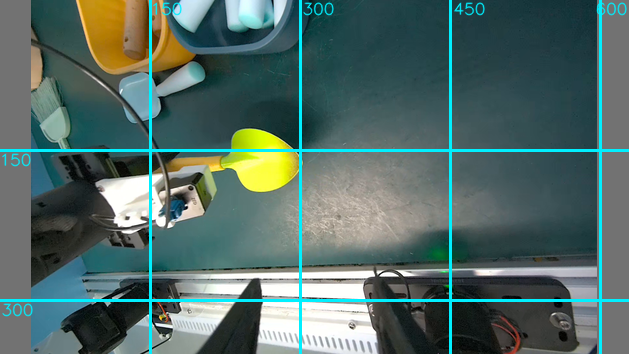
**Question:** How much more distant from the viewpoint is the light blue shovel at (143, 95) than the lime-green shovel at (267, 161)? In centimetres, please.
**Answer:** About 12.8 cm.

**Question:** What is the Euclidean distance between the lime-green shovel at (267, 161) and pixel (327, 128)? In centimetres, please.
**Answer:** My estimate is 8.7 cm.

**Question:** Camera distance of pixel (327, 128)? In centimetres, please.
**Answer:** About 27.0 cm.

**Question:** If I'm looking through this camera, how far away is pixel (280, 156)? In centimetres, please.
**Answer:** Pixel (280, 156) sits about 22.9 cm away.

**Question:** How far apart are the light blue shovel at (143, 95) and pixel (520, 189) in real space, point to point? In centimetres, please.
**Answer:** Roughly 53.0 cm in a straight line.

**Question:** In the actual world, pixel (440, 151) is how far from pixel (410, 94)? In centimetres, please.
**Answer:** Roughly 6.5 cm.

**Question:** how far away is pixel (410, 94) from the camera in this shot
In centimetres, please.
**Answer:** That's 23.0 cm.

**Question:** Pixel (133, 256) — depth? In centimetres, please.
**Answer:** 49.9 cm.

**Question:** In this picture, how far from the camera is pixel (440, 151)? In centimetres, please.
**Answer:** About 23.2 cm.

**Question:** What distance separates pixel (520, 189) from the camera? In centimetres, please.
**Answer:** The camera is 21.5 cm from pixel (520, 189).

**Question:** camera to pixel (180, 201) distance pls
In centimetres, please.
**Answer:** About 19.0 cm from the camera.

